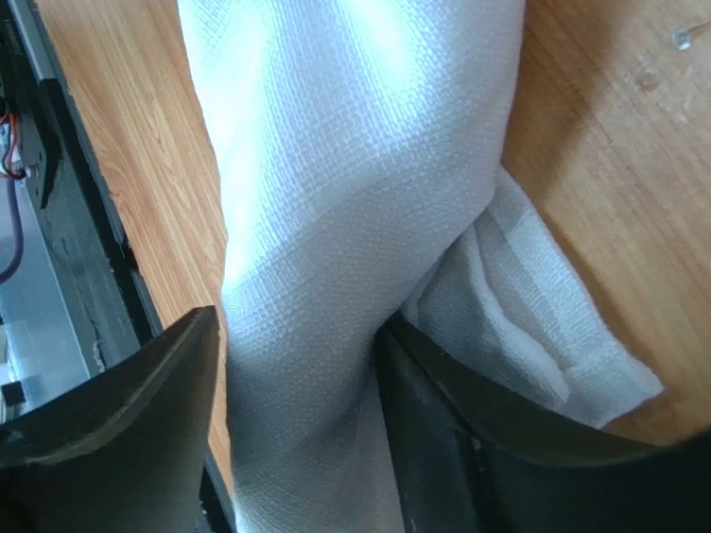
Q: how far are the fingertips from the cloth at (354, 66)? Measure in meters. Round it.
0.07 metres
